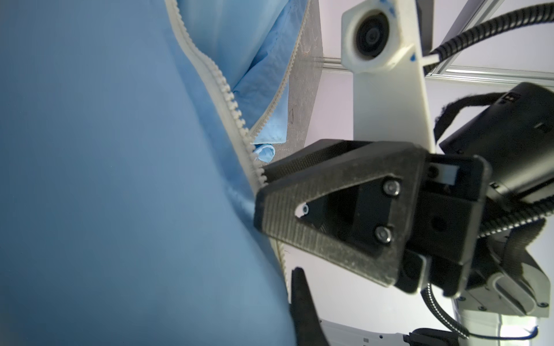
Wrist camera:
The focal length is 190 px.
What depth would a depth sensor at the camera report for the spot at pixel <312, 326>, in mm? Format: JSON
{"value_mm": 59}
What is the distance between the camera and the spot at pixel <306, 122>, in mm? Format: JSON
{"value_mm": 683}
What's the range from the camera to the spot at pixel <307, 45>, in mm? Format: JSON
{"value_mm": 505}
